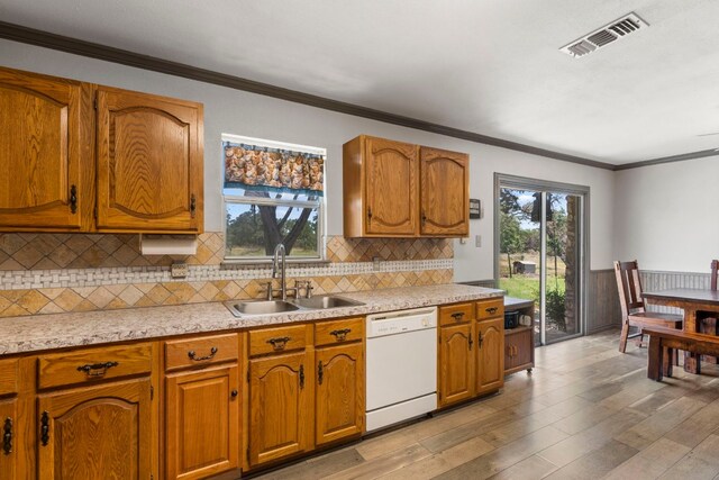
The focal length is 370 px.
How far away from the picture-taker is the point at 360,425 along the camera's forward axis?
2441 mm

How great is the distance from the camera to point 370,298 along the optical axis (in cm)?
281

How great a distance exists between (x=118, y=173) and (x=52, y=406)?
1162mm

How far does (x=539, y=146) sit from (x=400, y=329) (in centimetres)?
330

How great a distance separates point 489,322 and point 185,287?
237cm

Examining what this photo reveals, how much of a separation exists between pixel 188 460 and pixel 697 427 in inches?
133

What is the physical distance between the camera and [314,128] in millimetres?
3045

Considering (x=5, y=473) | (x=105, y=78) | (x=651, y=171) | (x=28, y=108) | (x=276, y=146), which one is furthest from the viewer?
(x=651, y=171)

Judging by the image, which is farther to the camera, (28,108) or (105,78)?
(105,78)

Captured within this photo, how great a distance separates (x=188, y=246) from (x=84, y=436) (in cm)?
106

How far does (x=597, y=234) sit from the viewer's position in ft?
17.9

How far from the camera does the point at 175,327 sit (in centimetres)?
188

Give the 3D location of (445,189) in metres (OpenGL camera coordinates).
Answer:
(0.77, 0.45, -3.32)

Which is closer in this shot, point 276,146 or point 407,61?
point 407,61

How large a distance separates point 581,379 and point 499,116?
264 centimetres

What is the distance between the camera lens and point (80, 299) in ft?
7.24

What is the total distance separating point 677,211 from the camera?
5.05 metres

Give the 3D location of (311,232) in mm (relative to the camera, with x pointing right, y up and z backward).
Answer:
(-398, 66, -3109)

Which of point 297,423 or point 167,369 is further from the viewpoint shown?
point 297,423

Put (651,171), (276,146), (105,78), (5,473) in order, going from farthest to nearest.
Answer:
(651,171)
(276,146)
(105,78)
(5,473)

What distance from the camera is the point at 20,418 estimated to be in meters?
1.57

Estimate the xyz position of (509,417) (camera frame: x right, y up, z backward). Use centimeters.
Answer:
(113, -134, -282)

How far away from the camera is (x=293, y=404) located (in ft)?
7.23
